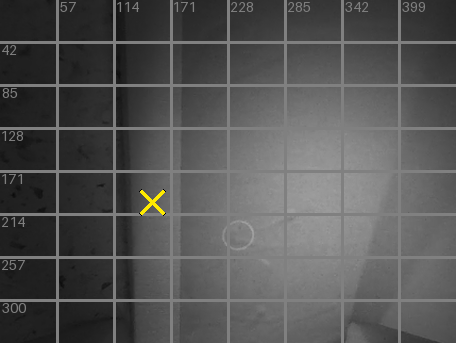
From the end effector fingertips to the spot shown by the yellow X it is 3.9 cm.
